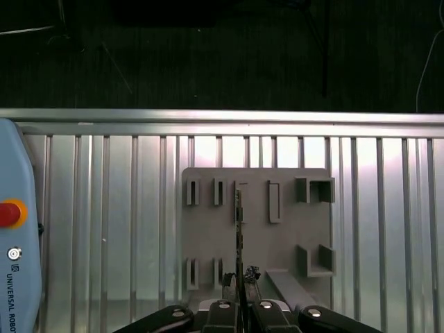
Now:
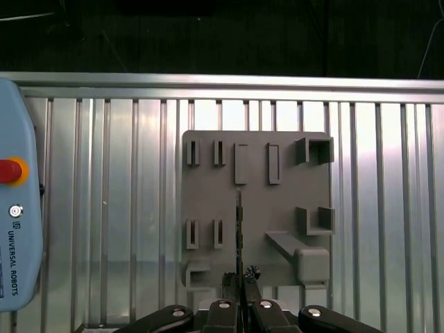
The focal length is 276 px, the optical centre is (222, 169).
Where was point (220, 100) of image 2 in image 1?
[221, 135]
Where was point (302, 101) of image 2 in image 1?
[303, 136]
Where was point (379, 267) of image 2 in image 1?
[380, 304]
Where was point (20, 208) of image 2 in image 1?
[19, 250]
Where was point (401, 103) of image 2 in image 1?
[402, 138]
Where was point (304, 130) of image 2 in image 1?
[305, 166]
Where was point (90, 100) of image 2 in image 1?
[89, 136]
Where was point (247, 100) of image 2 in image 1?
[247, 136]
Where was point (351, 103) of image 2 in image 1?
[352, 137]
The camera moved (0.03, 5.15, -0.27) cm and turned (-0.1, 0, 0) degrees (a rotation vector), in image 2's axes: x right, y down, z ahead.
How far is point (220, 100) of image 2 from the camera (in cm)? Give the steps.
In image 1: (221, 135)
Lens distortion: small
With the camera's turn undone = (221, 135) rotated by (0.1, 0, 0) degrees = (221, 135)
Disparity in y = 135 − 100 = 35 px
Pixels from centre = 135 − 169 = -34 px
Depth = (focal length × move down − pixels from centre × move ahead) ÷ disparity = (276 × 5.15 − (-34) × (-0.27)) ÷ 35 = (1421.4 − 9.18) ÷ 35 = 1412.22 ÷ 35 = 40.3 cm
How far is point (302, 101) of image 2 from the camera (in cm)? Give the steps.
In image 1: (303, 136)
Lens distortion: small
With the camera's turn undone = (303, 136) rotated by (0.1, 0, 0) degrees = (303, 136)
Disparity in y = 136 − 101 = 35 px
Pixels from centre = 136 − 169 = -33 px
Depth = (focal length × move down − pixels from centre × move ahead) ÷ disparity = (276 × 5.15 − (-33) × (-0.27)) ÷ 35 = (1421.4 − 8.91) ÷ 35 = 1412.49 ÷ 35 = 40.4 cm
